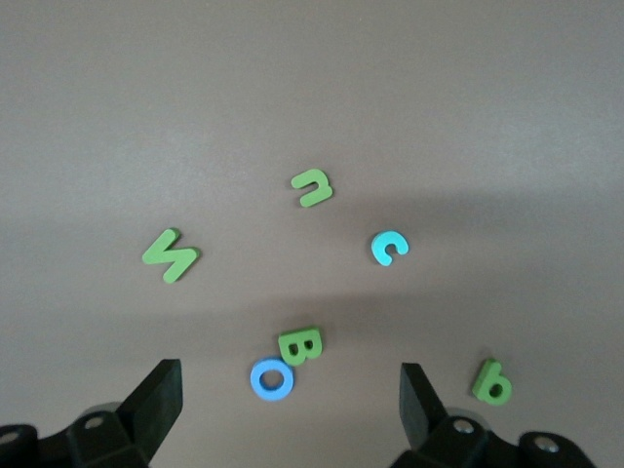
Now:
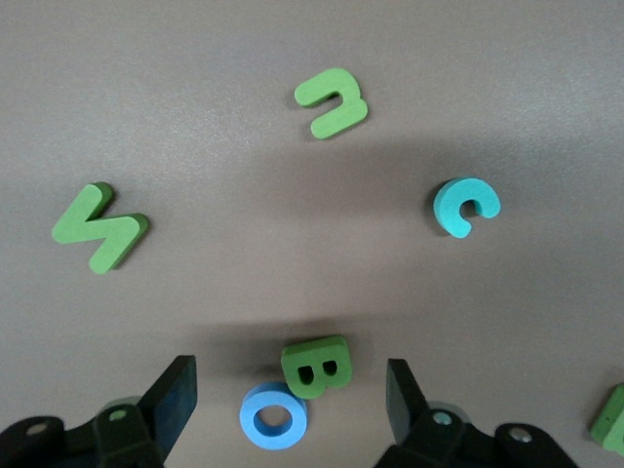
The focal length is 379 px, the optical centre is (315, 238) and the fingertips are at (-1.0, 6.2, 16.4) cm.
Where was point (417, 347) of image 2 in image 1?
[363, 333]
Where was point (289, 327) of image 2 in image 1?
[283, 318]
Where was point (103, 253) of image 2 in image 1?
[172, 271]
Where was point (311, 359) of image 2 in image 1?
[297, 339]
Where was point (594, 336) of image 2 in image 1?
[470, 328]
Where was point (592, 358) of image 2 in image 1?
[470, 342]
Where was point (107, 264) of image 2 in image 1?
[174, 278]
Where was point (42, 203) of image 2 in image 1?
[136, 239]
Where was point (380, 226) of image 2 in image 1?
[340, 258]
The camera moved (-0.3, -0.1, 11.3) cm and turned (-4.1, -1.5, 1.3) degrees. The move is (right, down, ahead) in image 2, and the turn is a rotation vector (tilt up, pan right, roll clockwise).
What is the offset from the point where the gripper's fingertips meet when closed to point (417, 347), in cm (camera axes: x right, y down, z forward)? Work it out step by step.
In image 1: (363, 333)
Lens distortion: small
Without the rotation = (363, 333) rotated by (4.1, 1.5, -1.3) degrees = (374, 304)
Disparity in x = 374 - 417 = -43 px
Pixels from centre = 374 - 315 = 59 px
Depth = (focal length × move right - pixels from centre × move ahead) / disparity = (379 × (-0.3) - 59 × 11.3) / (-43) = (-113.7 - 666.7) / (-43) = -780.4 / (-43) = 18.1 cm
Right of the camera = (x - centre x) × depth / focal length = (417 - 315) × 18.1 / 379 = 4.9 cm
Down from the camera = (y - centre y) × depth / focal length = (347 - 238) × 18.1 / 379 = 5.2 cm
Offset = (right, down, depth) - fingertips = (4.9, 5.2, 18.1) - (-1.0, 6.2, 16.4) = (5.9, -1.0, 1.7) cm
Is that point where the fingertips would close? no
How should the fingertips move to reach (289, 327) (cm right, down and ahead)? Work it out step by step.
In image 1: (283, 318)
Lens distortion: small
Without the rotation = (283, 318) rotated by (4.1, 1.5, -1.3) degrees = (295, 291)
Disparity in y = 291 - 327 = -36 px
Pixels from centre = 291 - 238 = 53 px
Depth = (focal length × move down - pixels from centre × move ahead) / disparity = (379 × (-0.1) - 53 × 11.3) / (-36) = (-37.9 - 598.9) / (-36) = -636.8 / (-36) = 17.7 cm
Right of the camera = (x - centre x) × depth / focal length = (289 - 315) × 17.7 / 379 = -1.2 cm
Down from the camera = (y - centre y) × depth / focal length = (327 - 238) × 17.7 / 379 = 4.2 cm
Offset = (right, down, depth) - fingertips = (-1.2, 4.2, 17.7) - (-1.0, 6.2, 16.4) = (-0.2, -2.0, 1.3) cm
Is that point where the fingertips would close? no
